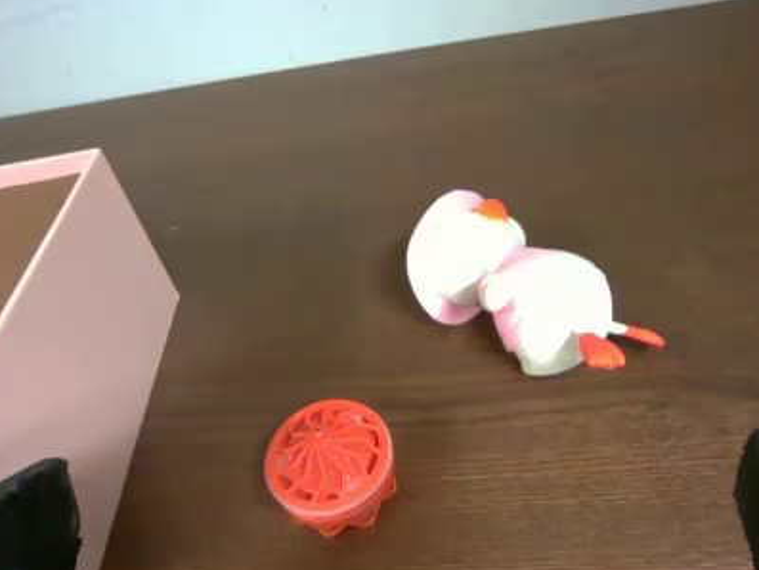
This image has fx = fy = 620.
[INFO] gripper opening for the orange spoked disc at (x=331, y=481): 0.05 m
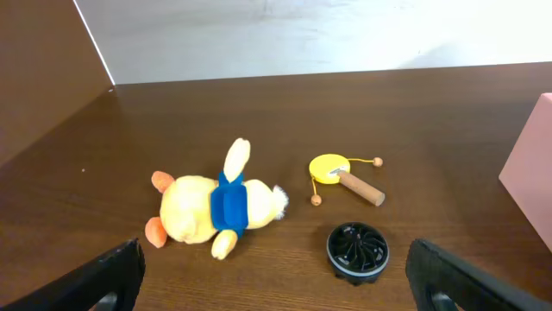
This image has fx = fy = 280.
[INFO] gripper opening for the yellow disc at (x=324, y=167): 0.05 m
